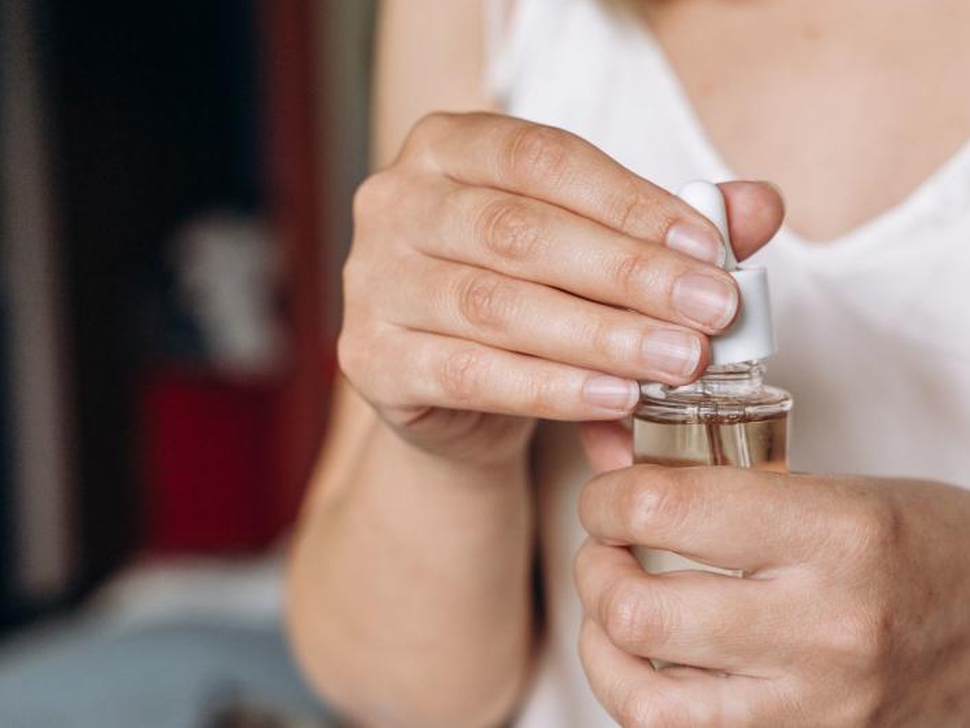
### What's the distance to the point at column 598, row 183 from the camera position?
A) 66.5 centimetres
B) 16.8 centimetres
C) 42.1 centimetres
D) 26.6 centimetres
C

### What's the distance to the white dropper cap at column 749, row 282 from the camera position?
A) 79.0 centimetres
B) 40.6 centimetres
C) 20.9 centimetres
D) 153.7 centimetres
B

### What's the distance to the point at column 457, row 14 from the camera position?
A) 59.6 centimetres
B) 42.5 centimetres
A

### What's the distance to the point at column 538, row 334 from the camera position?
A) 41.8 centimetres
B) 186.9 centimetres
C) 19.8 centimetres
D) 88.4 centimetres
A

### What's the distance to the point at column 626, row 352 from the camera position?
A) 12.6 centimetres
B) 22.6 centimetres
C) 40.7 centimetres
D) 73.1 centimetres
C

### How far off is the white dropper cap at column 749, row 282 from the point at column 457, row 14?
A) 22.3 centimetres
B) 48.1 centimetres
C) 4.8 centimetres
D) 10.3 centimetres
A

